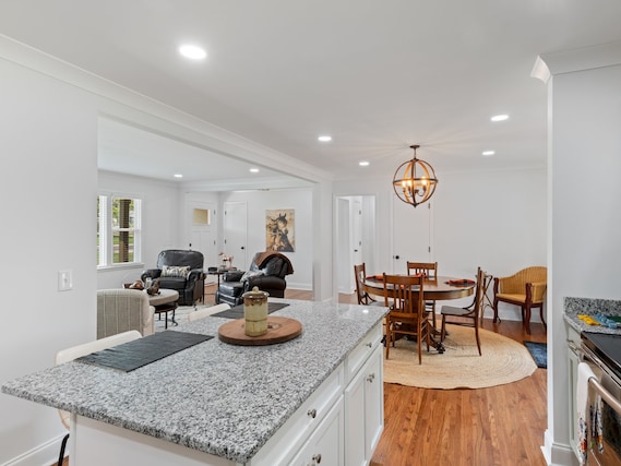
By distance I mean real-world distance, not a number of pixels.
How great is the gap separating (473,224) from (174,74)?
5.10 m

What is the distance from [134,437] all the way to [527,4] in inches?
90.3

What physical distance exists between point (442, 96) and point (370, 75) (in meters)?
0.70

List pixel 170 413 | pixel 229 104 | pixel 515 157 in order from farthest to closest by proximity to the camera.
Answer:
pixel 515 157 > pixel 229 104 > pixel 170 413

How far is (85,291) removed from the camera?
2408 mm

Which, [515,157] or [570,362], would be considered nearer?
[570,362]

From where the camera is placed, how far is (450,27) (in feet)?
5.77

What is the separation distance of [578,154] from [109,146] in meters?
4.99

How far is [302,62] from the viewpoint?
217 cm

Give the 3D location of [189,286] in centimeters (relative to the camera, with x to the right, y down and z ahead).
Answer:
(-217, 96, 643)

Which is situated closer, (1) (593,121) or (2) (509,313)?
(1) (593,121)

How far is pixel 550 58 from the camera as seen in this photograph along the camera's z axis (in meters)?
2.02

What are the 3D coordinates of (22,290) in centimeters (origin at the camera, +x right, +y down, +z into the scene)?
(-164, 33, 208)

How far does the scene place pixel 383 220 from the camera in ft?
21.2

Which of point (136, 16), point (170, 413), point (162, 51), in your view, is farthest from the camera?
point (162, 51)

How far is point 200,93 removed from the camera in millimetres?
2665

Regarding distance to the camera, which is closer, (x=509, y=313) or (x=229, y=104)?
(x=229, y=104)

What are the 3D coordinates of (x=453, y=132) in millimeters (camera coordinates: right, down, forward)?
(1493, -1045, 3617)

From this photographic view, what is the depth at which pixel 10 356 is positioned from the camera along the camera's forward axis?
2026mm

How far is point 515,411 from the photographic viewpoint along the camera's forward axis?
2729 millimetres

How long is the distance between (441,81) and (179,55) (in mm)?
1692

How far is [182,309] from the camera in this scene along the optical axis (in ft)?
21.1

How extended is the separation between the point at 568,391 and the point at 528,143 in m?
3.05
